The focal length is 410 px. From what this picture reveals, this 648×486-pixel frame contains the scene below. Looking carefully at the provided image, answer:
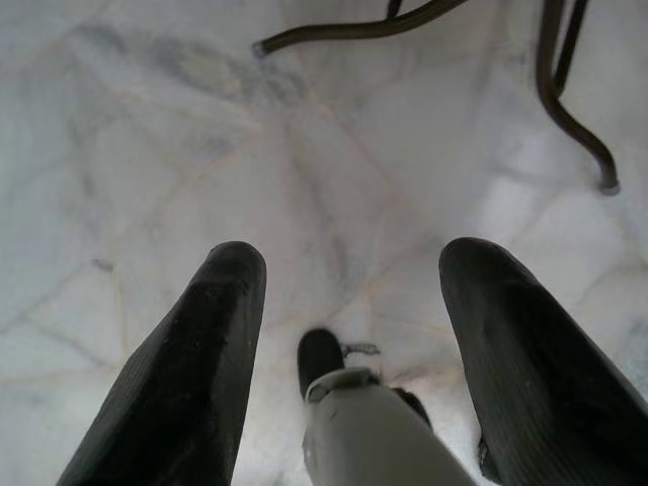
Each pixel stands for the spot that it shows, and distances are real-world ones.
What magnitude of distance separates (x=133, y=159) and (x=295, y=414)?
18.83 inches

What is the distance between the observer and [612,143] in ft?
2.42

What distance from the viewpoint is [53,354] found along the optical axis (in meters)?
0.63

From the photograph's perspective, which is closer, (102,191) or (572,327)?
(572,327)

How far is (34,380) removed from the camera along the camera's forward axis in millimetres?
622

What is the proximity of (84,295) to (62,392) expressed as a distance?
149mm

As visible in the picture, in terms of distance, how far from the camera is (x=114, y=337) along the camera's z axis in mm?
634

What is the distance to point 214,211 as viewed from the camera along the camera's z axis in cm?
66.2

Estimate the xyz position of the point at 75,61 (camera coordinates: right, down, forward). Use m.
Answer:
(-0.419, -0.298, 0.684)

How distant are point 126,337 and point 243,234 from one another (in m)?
0.24

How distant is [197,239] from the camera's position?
65.5 centimetres

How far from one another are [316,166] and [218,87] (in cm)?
21.0

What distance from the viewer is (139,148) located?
66.7 centimetres

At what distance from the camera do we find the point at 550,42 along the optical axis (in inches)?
18.44

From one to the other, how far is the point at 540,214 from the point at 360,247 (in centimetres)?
31.5

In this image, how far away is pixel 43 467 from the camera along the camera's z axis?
61.5 cm

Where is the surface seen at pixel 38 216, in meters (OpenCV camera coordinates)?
(-0.455, -0.039, 0.647)

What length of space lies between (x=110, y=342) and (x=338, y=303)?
35.6cm

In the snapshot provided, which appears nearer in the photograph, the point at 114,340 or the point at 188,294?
the point at 188,294

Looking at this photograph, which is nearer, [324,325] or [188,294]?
[188,294]

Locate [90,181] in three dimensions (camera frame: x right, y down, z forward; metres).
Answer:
(-0.379, -0.094, 0.658)
